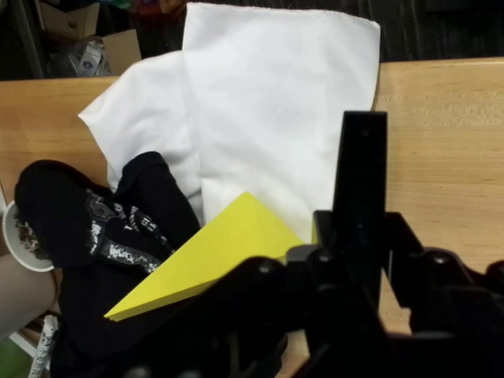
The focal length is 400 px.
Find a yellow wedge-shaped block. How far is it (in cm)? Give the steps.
Location: (245, 234)
Edge pixels: (116, 320), (275, 216)
Apparent size = sqrt((275 - 116)**2 + (320 - 216)**2) = 190 px
Real size ~ 15.5 cm
Depth = focal length * real size / apparent size = 400 * 15.5 / 190 = 32.6 cm
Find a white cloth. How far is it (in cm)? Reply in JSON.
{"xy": [233, 103], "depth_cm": 36.5}
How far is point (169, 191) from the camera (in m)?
0.370
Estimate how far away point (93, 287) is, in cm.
37.8
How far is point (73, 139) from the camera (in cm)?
45.1
